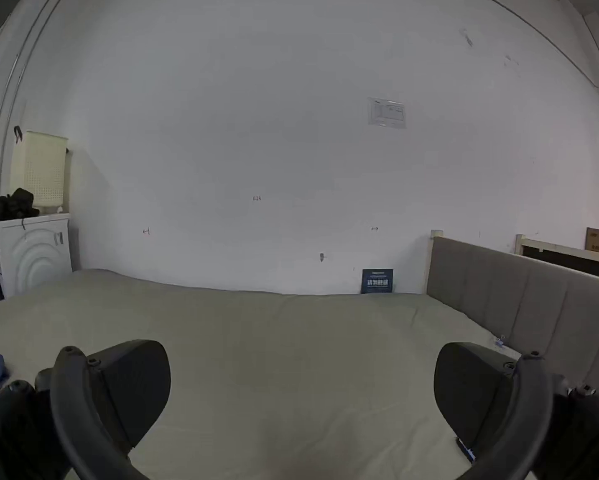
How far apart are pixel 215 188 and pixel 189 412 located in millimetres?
1000

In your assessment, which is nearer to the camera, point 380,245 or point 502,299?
point 502,299

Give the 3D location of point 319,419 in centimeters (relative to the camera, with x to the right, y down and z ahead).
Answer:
(3.8, 37.4, 40.5)

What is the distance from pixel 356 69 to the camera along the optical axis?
1074 mm

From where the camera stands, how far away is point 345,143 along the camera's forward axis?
113.5 centimetres

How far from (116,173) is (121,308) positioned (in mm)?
838

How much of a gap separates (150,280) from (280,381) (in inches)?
41.49

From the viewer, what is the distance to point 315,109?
110.3 centimetres

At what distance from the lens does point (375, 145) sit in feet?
3.742

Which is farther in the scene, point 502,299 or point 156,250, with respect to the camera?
point 156,250

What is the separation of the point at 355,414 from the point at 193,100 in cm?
147.0

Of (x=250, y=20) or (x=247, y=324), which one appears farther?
(x=250, y=20)

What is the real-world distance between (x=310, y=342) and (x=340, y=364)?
0.143 metres

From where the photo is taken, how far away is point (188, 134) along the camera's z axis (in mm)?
1090

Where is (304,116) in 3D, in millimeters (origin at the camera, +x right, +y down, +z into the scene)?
(21, -628, 1106)

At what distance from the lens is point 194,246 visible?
46.20 inches

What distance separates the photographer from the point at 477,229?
4.005 feet

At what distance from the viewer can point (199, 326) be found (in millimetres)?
751

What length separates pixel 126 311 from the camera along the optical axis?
2.442 feet

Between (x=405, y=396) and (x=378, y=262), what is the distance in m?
0.832

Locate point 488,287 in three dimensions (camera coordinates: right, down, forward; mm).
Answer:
(681, 182, 673)
